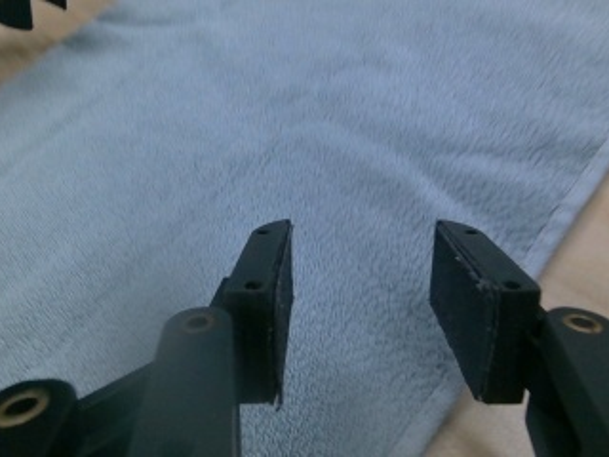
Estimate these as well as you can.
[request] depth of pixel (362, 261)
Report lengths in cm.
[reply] 15.4 cm
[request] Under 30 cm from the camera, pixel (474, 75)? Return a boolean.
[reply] true
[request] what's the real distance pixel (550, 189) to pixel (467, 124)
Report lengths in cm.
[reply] 4.6 cm
